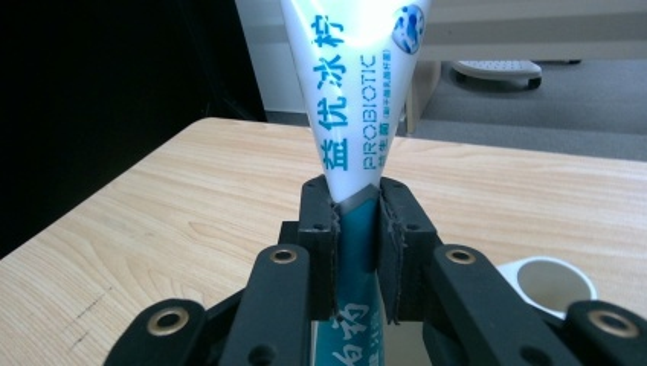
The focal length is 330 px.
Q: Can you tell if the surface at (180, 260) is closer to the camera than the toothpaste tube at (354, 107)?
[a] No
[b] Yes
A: [a]
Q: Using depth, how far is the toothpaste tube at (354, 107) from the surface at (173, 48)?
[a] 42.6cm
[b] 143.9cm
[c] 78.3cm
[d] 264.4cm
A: [b]
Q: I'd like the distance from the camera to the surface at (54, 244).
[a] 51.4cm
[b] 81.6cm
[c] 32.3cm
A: [c]
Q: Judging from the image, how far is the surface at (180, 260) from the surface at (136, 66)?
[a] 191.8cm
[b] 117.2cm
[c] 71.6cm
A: [b]
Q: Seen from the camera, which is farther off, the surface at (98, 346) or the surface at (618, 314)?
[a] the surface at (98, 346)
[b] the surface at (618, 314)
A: [a]
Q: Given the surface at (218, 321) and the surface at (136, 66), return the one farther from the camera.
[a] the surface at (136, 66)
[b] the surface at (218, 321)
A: [a]
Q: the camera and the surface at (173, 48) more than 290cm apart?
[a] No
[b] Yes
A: [a]
